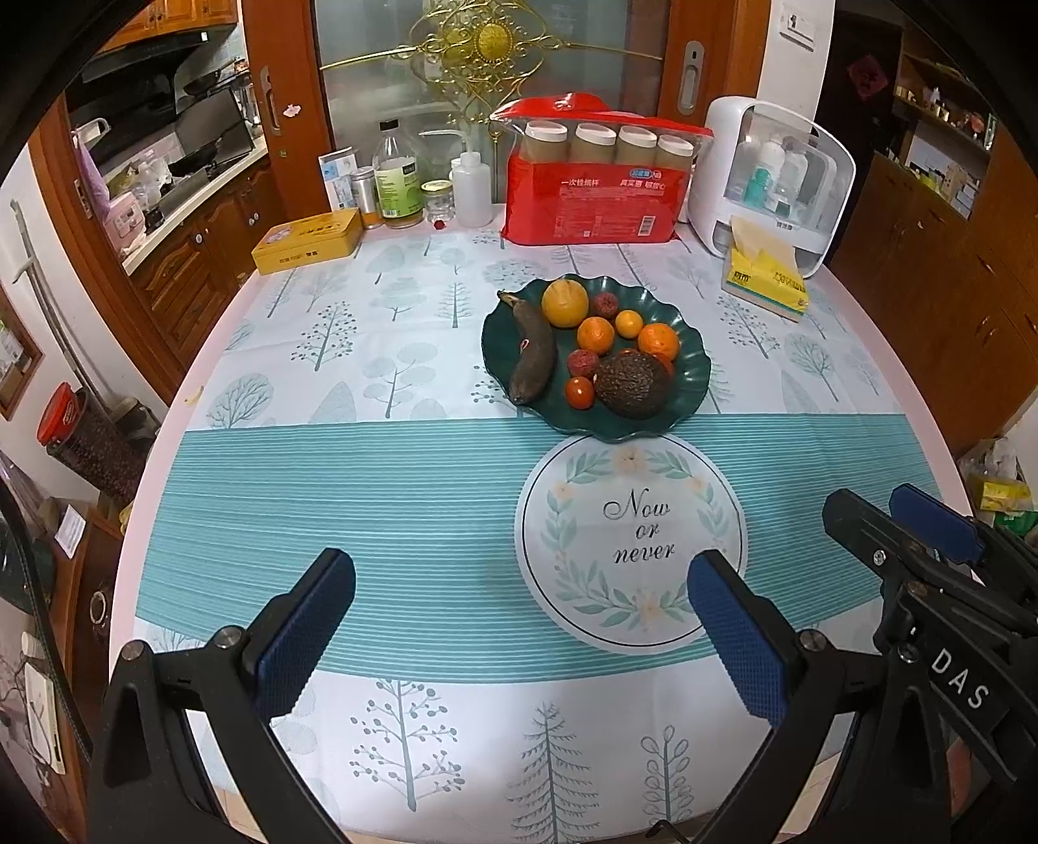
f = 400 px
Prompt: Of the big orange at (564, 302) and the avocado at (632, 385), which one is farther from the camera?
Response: big orange

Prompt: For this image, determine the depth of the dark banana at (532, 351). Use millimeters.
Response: 372

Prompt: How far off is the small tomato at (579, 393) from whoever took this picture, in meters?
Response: 0.359

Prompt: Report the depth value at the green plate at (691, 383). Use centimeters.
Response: 37.6

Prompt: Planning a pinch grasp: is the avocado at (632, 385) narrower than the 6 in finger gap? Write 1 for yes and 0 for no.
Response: 1

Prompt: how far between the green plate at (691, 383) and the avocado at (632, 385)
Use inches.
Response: 3.7

